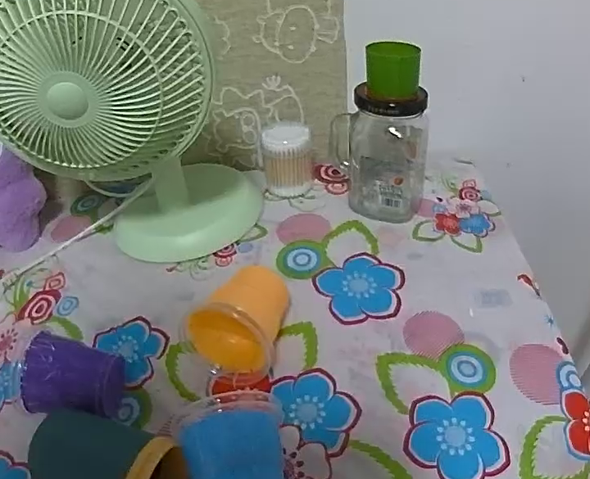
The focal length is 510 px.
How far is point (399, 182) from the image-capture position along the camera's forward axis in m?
0.51

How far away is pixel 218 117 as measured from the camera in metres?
0.62

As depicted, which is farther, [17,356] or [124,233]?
[124,233]

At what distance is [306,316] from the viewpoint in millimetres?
450

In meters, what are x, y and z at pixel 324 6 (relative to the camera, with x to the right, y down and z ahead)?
(0.032, -0.275, 0.543)

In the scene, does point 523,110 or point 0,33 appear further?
point 523,110

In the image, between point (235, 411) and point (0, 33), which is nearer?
point (235, 411)

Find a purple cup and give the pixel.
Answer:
(71,372)

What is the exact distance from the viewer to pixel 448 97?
2.033 ft

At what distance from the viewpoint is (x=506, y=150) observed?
0.67 metres

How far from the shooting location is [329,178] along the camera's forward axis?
0.63m

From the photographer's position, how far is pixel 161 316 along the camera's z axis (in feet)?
1.52

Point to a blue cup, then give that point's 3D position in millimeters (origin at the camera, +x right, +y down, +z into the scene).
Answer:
[233, 467], at (-38, 136, 280)

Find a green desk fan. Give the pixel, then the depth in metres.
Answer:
[91,67], 0.347 metres

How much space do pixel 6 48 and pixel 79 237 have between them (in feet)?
0.95

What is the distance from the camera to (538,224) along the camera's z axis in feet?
2.45

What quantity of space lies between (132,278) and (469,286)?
0.34m

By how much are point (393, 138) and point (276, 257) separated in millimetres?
169

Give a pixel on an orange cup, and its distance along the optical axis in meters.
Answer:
[238, 320], 0.358 meters

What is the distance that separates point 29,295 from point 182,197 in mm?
206

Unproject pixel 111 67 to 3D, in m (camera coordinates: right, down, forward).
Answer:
(-0.135, -0.137, 0.351)
